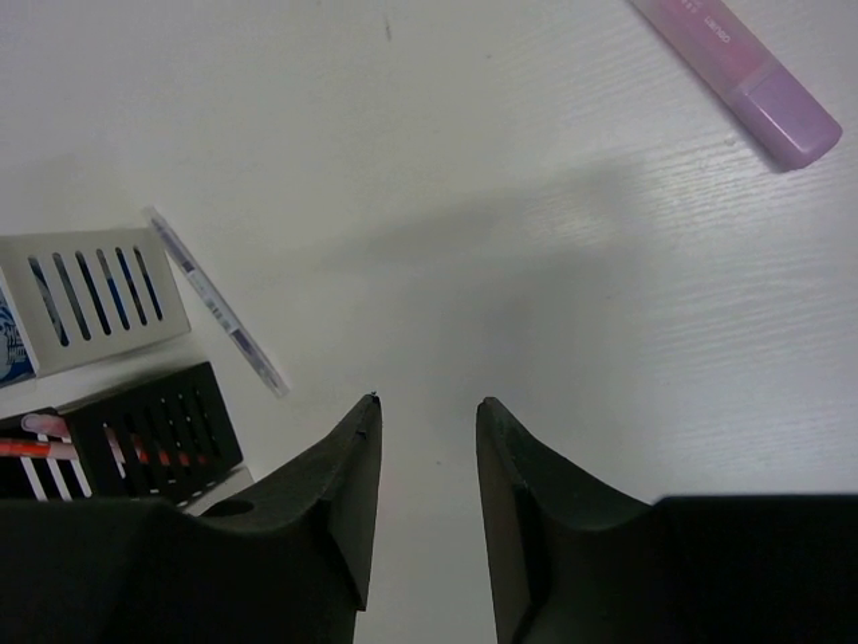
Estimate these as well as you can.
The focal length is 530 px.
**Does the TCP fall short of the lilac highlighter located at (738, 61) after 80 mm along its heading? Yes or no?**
yes

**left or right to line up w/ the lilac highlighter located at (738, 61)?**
right

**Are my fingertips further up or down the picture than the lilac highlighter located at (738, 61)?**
down

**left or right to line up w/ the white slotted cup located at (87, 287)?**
left

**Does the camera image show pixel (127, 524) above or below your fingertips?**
below

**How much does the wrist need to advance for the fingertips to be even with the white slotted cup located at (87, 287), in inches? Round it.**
5 in

